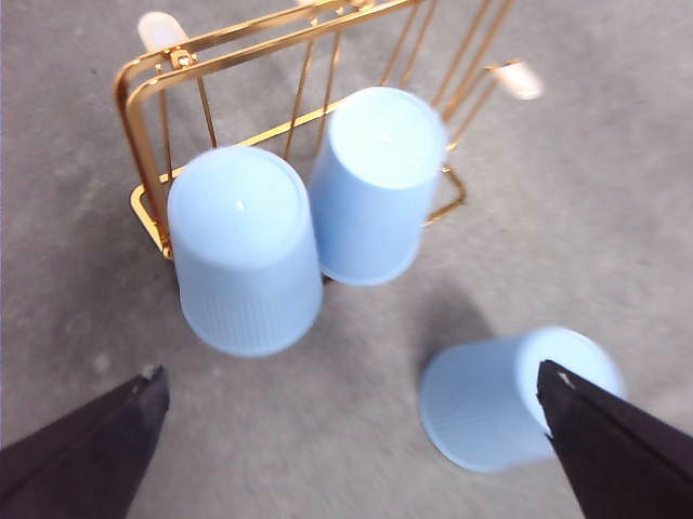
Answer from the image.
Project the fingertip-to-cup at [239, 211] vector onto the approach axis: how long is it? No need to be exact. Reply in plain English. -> Looking down the gripper's axis, the fingertips are behind the cup at [239, 211] by 4 in.
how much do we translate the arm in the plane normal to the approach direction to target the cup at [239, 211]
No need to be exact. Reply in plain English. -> The alignment correction needed for the cup at [239, 211] in the gripper's frame is 2 in to the left and 1 in up.
